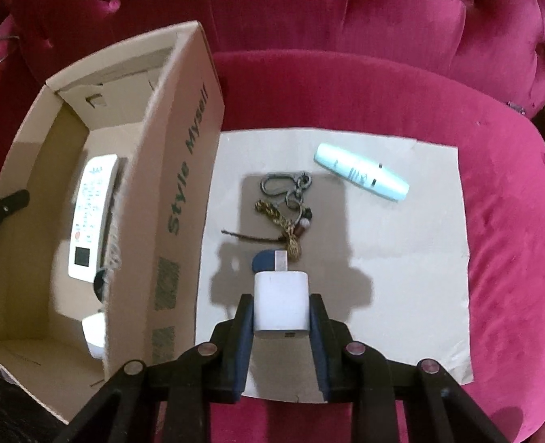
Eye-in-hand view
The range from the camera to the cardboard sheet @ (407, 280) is 19 cm.
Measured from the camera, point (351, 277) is 19 cm away.
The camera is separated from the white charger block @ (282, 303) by 11 cm.
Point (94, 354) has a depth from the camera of 16 cm.
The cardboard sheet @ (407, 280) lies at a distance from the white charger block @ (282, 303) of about 14 cm.
